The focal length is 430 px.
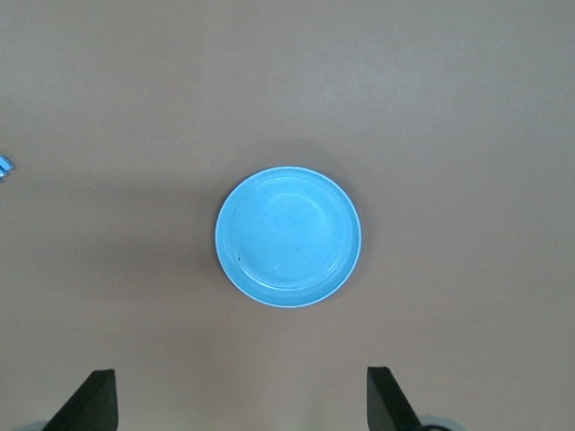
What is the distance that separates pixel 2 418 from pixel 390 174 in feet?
2.367

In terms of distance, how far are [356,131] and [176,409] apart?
0.504m

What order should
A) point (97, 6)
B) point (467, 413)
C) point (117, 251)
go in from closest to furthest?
point (97, 6) < point (117, 251) < point (467, 413)

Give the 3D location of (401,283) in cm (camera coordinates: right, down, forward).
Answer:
(16.3, 9.7, 61.3)

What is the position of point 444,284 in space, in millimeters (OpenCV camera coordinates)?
(223, 98, 613)

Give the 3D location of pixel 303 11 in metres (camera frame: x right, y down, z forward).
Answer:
(0.021, -0.258, 0.541)

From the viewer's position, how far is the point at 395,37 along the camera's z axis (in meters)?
0.547

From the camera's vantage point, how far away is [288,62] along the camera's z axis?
553 mm

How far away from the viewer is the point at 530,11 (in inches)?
21.24

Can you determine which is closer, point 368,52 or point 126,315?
point 368,52

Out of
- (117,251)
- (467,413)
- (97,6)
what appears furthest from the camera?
(467,413)

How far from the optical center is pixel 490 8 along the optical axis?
1.768 ft

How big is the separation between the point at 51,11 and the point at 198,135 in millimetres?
247

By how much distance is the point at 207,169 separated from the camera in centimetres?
58.3

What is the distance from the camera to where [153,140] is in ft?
1.883

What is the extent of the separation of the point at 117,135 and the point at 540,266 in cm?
61.6

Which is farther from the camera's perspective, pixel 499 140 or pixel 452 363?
pixel 452 363

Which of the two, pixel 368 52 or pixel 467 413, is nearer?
pixel 368 52

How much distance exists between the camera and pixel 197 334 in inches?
24.92

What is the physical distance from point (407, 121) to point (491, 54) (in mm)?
131

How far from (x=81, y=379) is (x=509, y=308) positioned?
0.655m

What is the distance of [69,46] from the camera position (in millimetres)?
549

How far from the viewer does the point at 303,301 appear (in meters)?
0.597
